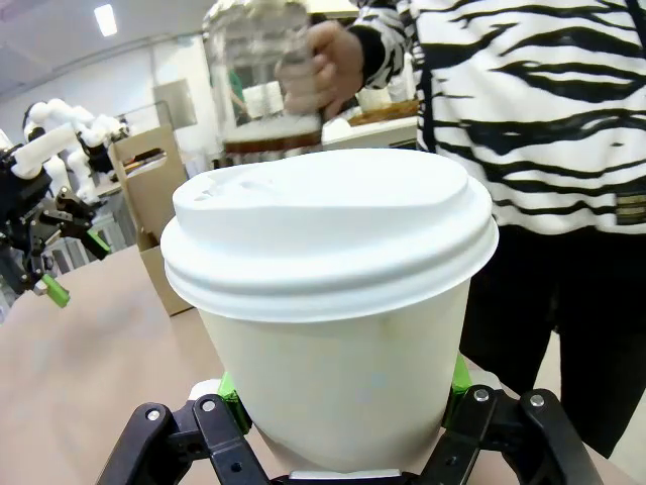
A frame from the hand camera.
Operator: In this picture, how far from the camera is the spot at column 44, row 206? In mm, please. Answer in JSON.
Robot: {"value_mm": 332}
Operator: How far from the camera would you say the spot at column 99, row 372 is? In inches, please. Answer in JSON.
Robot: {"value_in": 13.7}
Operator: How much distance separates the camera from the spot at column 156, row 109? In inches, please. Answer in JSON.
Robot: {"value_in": 212.8}
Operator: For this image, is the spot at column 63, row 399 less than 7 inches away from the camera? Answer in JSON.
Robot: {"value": false}
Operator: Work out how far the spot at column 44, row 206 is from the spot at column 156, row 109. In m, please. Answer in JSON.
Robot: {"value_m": 6.089}
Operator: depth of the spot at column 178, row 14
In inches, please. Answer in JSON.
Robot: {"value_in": 158.0}
